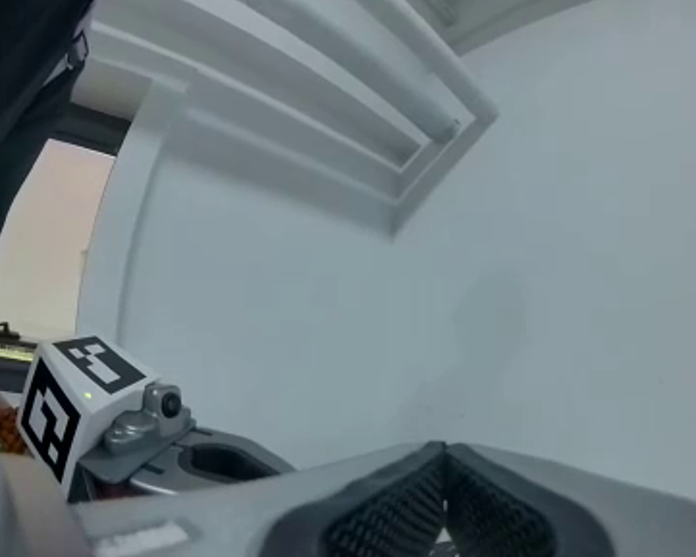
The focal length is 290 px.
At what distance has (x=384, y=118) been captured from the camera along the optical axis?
49.07 inches

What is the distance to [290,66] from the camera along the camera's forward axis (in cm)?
102.9

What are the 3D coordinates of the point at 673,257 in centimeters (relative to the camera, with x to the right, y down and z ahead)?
(79.1, -7.9, 43.7)

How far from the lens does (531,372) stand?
2.327 ft

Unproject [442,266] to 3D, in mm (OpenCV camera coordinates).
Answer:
(362, -49, 1093)

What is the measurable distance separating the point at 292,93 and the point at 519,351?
4.238ft

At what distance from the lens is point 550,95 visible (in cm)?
82.5

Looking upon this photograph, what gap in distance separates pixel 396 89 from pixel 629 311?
1116mm

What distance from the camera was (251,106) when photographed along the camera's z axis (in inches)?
42.33

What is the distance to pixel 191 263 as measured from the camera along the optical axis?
3.138ft

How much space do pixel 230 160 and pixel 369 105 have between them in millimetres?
614

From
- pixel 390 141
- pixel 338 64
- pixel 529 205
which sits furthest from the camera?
pixel 390 141

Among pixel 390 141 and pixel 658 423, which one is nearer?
pixel 658 423

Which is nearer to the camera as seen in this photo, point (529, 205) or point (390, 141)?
point (529, 205)

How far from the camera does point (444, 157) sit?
1218 mm

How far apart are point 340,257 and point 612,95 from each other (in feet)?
3.927

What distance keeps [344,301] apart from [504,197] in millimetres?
762

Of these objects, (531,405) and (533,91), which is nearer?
(531,405)

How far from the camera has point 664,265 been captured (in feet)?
1.493

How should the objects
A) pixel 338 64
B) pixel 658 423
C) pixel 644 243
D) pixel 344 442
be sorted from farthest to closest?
pixel 344 442 > pixel 338 64 > pixel 644 243 > pixel 658 423

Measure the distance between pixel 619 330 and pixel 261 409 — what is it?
1.184 metres

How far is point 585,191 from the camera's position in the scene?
674 millimetres

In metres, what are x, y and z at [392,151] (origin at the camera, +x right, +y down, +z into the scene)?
(0.200, -0.649, 1.430)
